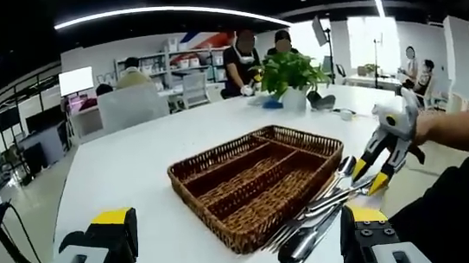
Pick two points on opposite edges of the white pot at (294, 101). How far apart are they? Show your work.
Real size ≈ 12.0 cm
Opposite edges: (282, 99), (306, 99)
Size in the image = 306 - 282 = 24 px
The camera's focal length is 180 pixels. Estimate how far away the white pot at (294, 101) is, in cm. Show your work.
Depth = focal length · real size / size in the image = 180 · 12.0 / 24 = 90.0 cm
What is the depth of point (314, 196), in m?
0.302
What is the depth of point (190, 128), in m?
0.758
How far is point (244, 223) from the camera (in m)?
0.267
